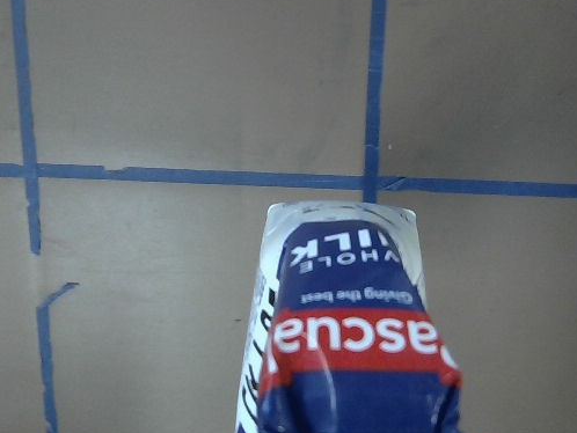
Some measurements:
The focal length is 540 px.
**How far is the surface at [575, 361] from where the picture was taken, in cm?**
40.0 cm from the camera.

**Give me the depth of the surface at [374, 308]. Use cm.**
Close to 13.5 cm.

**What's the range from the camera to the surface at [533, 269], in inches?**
Somewhere near 15.2 in.

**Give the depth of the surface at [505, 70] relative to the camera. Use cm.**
I'd estimate 35.9 cm.

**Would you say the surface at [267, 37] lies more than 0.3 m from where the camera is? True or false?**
True

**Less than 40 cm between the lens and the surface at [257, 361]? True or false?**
True

